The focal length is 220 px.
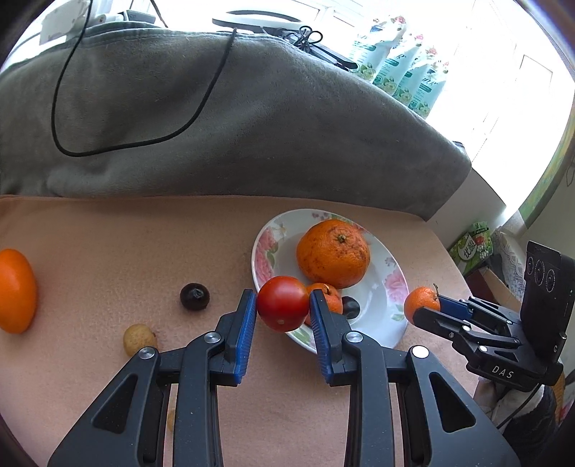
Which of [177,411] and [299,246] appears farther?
[299,246]

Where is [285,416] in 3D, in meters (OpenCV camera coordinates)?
(0.001, 0.137, 0.129)

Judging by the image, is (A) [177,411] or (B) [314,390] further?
(B) [314,390]

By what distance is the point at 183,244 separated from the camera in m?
0.204

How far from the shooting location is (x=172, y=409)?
10.8 centimetres

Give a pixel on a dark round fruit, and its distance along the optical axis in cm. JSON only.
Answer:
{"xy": [194, 295], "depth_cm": 15.6}

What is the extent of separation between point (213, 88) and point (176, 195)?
124 millimetres

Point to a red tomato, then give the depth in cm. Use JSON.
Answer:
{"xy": [282, 303], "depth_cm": 11.1}

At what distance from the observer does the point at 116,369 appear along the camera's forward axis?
0.108m

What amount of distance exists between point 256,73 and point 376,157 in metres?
0.190

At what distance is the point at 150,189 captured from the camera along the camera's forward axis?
0.647 ft

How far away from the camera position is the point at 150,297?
158 mm

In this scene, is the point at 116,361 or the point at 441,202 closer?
the point at 116,361

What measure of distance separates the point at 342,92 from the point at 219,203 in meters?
0.185

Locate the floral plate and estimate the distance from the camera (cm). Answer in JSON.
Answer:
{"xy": [390, 325], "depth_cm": 19.2}

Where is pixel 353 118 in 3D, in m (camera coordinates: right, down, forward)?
(0.076, -0.132, 0.209)

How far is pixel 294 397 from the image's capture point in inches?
5.60

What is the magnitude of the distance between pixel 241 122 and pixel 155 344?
0.196 m

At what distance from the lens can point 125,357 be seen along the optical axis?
0.118 metres

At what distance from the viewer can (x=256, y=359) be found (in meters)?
0.157

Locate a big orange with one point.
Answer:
[16,290]
